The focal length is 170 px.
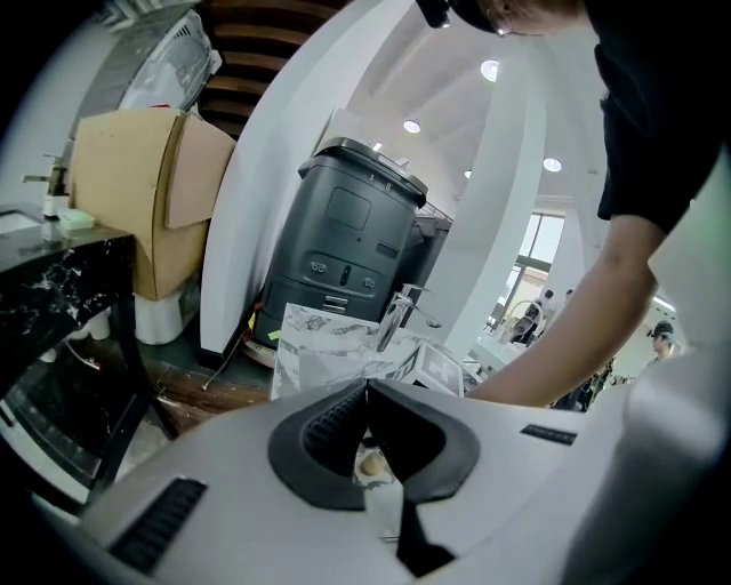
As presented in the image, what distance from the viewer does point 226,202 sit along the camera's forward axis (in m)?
0.408

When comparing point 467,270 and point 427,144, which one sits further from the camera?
point 427,144

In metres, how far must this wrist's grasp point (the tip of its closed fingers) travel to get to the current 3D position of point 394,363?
0.298

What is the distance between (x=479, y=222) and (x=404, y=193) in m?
0.322

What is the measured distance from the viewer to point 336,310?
2.390 feet

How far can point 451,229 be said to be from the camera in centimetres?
68.2

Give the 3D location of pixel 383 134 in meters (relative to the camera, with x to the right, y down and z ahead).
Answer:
(0.487, -4.230, 3.570)

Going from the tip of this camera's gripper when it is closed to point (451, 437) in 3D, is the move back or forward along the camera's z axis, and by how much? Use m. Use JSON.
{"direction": "back", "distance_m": 0.063}

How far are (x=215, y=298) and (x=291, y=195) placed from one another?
105.8cm

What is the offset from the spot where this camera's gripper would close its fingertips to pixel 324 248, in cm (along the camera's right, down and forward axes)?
(-15.8, -22.7, 52.0)

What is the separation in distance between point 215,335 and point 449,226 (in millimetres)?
1240

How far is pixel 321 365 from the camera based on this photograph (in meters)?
0.317

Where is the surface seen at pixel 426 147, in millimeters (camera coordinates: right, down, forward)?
(1718, -4083, 3799)

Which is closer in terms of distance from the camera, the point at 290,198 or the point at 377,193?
the point at 377,193

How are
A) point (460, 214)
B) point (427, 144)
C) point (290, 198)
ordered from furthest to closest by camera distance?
point (427, 144) > point (290, 198) > point (460, 214)

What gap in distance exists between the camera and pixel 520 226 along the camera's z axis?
1.665ft

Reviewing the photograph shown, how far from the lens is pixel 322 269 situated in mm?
652

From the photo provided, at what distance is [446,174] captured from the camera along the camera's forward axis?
4.112 m

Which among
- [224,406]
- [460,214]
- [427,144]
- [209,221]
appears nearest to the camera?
[209,221]

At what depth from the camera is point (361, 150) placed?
490mm

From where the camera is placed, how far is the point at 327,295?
692 millimetres

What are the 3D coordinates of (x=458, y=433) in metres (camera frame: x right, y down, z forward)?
(0.034, 0.050, 0.048)

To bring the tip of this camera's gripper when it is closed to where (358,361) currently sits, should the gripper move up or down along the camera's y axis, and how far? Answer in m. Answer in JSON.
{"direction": "down", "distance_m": 0.085}

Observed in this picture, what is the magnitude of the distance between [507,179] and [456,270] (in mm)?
399

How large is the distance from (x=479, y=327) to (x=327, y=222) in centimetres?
72.4

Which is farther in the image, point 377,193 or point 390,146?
point 390,146

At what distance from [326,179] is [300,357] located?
0.591 metres
